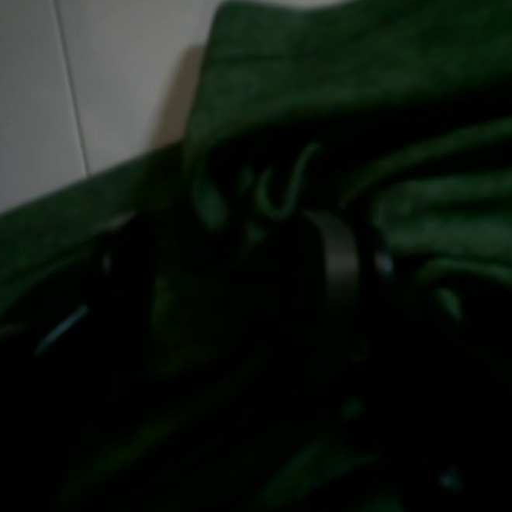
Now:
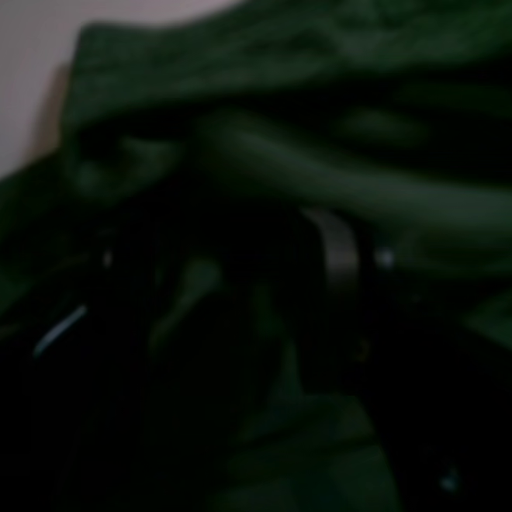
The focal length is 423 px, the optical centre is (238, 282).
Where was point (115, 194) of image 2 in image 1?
[246, 199]
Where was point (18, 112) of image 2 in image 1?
[148, 93]
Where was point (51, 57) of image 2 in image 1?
[190, 34]
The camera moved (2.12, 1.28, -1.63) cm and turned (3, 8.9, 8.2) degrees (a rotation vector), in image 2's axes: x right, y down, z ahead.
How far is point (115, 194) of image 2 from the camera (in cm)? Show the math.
In image 1: (246, 199)
Lens distortion: small
With the camera's turn undone = (246, 199) rotated by (-3, -8.9, -8.2) degrees = (170, 225)
Shift in x = 170 - 115 = 55 px
Pixels from centre = 170 - 238 = -68 px
Depth = (focal length * move right - pixels from centre * move ahead) / shift = (423 * 2.12 - (-68) * (-1.63)) / 55 = (896.76 - 110.84) / 55 = 785.92 / 55 = 14.3 cm
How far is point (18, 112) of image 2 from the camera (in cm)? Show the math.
In image 1: (148, 93)
Lens distortion: small
With the camera's turn undone = (148, 93) rotated by (-3, -8.9, -8.2) degrees = (53, 130)
Shift in x = 53 - 18 = 35 px
Pixels from centre = 53 - 238 = -185 px
Depth = (focal length * move right - pixels from centre * move ahead) / shift = (423 * 2.12 - (-185) * (-1.63)) / 35 = (896.76 - 301.55) / 35 = 595.21 / 35 = 17.0 cm
